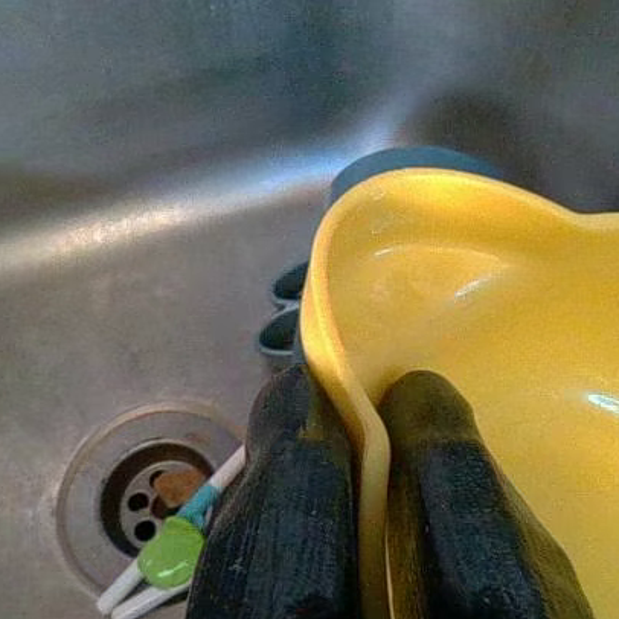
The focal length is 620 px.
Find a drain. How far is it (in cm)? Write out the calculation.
Pixel: (141, 467)
Edges: (63, 549), (194, 409)
Size in pixels = sqrt((194 - 63)**2 + (549 - 409)**2) = 192 px
Physical size ~ 7.9 cm
Depth = focal length * physical size / size in pixels = 620 * 7.9 / 192 = 25.5 cm
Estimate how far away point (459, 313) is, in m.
0.121
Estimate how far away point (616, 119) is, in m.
0.209
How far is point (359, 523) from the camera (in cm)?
7.2
